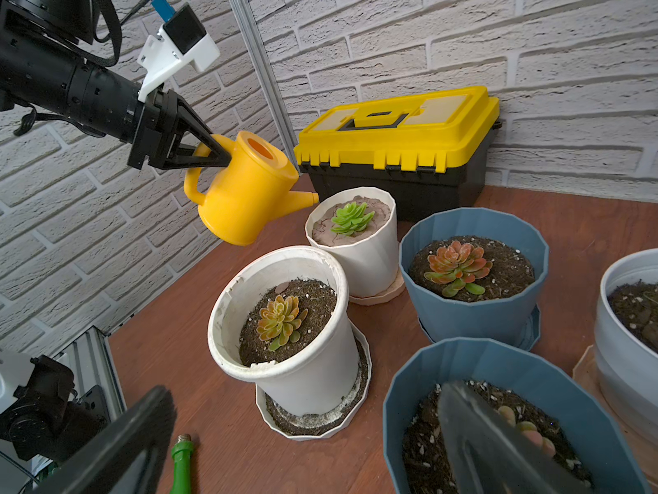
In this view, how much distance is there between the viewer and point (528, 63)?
18.09 inches

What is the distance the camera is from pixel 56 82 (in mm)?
237

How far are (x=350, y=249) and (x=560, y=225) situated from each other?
0.33 meters

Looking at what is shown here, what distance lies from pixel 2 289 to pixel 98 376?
0.26m

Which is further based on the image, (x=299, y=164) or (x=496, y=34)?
(x=299, y=164)

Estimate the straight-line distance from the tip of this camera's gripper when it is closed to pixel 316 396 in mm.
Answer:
244

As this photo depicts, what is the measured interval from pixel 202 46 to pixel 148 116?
8.4cm

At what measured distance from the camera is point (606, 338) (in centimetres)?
23.8

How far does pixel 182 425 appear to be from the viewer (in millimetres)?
397

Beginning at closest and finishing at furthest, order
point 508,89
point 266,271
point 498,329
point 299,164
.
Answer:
point 498,329 < point 266,271 < point 508,89 < point 299,164

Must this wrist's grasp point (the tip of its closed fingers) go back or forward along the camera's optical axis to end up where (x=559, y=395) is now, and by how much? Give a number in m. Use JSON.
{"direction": "forward", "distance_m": 0.116}

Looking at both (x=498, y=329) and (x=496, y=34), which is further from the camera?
(x=496, y=34)

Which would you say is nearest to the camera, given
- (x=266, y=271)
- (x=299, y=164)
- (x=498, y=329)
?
(x=498, y=329)

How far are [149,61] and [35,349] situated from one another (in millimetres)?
685

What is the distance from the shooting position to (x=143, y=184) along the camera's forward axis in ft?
2.14

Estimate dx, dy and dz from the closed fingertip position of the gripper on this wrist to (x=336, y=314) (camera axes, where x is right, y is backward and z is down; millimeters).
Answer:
(12, -175, 12)

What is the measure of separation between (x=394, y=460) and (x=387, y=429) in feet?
0.06

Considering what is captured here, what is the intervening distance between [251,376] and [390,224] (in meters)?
0.24

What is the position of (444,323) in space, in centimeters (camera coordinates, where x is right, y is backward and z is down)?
(11.6, -29.2, 7.2)

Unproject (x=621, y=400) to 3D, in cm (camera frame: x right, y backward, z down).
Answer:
(24.6, -25.6, 12.1)

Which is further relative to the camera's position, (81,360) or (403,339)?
(81,360)

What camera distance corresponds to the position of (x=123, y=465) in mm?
68

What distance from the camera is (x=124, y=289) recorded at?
0.67 m

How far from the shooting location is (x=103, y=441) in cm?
6.6

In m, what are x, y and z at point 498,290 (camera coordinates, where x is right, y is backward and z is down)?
(0.172, -0.298, 0.041)

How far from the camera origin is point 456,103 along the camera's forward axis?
0.46m

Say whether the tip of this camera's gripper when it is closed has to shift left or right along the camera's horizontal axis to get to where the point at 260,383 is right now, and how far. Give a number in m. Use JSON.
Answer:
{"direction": "left", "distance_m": 0.067}
